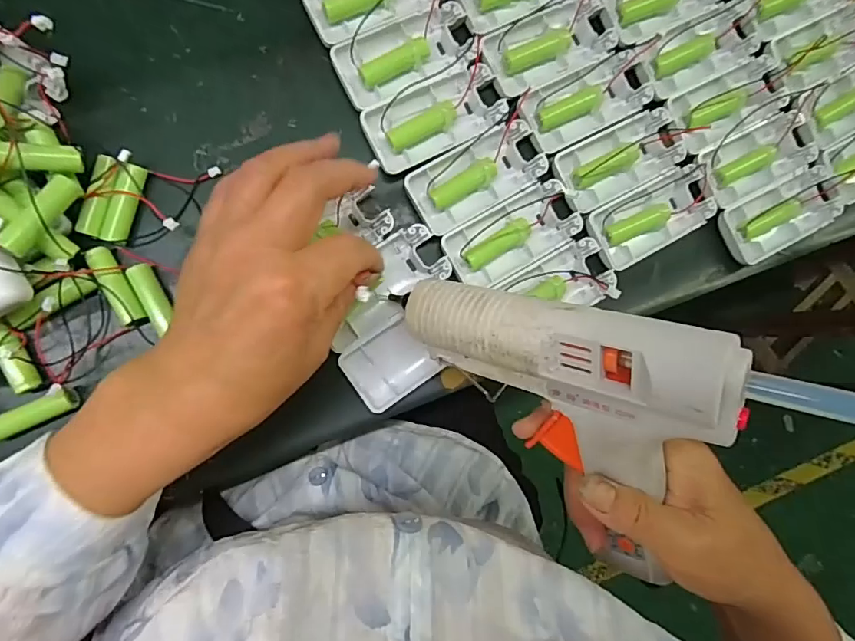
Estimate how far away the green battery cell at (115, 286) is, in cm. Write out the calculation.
Endpoints: (93, 248), (135, 324)
Physical size: about 5.2 cm
Size in the image = sqrt((135 - 93)^2 + (324 - 248)^2) = 87 px
Focal length: about 490 px
Depth = focal length * physical size / size in the image = 490 * 5.2 / 87 = 29.3 cm
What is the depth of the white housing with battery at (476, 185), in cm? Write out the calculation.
Endpoints: (423, 222), (544, 155)
Physical size: about 9.4 cm
Size in the image = sqrt((544 - 423)^2 + (222 - 155)^2) = 138 px
Depth = focal length * physical size / size in the image = 490 * 9.4 / 138 = 33.4 cm
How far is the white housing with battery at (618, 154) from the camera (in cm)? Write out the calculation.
Endpoints: (565, 197), (683, 138)
Physical size: about 9.2 cm
Size in the image = sqrt((683 - 565)^2 + (197 - 138)^2) = 132 px
Depth = focal length * physical size / size in the image = 490 * 9.2 / 132 = 34.2 cm
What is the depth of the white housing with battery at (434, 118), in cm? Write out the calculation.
Endpoints: (376, 159), (502, 99)
Physical size: about 9.4 cm
Size in the image = sqrt((502 - 376)^2 + (159 - 99)^2) = 140 px
Depth = focal length * physical size / size in the image = 490 * 9.4 / 140 = 32.9 cm
